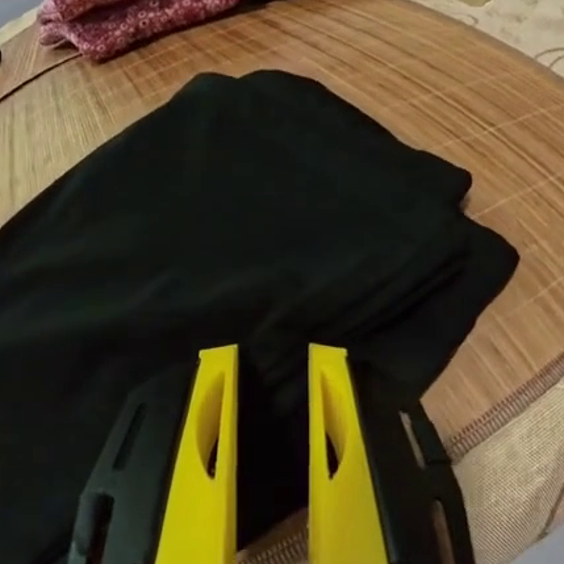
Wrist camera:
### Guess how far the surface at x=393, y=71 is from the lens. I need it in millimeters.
383 millimeters.

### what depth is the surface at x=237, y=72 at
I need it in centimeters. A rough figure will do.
42 centimeters.

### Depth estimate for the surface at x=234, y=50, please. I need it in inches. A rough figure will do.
18 inches.

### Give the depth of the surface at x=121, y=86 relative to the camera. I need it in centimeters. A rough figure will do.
44 centimeters.

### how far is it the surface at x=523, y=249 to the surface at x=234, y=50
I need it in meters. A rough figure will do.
0.42 meters.

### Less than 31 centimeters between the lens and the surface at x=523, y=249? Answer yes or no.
Yes.

